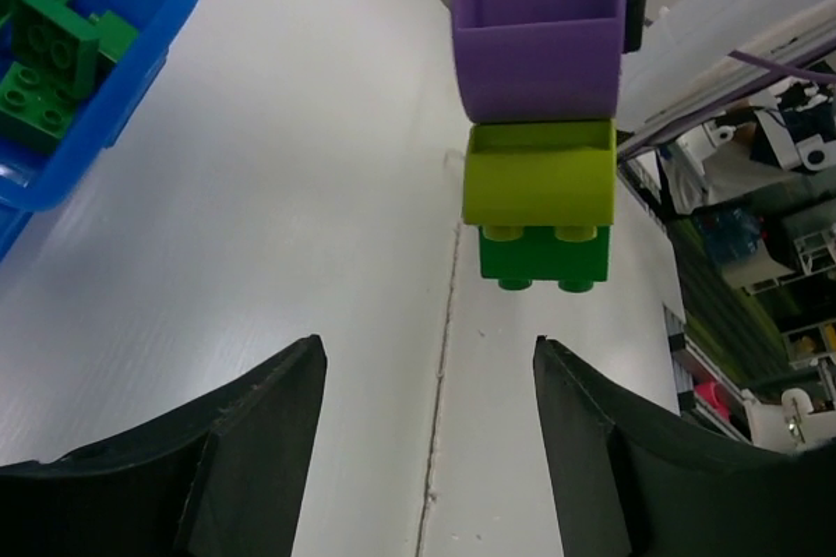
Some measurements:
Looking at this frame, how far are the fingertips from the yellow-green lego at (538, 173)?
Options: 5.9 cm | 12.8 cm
5.9 cm
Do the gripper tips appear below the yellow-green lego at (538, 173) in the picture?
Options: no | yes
yes
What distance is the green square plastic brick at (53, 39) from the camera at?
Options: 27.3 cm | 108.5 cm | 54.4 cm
27.3 cm
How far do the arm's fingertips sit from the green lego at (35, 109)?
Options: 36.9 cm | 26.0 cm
26.0 cm
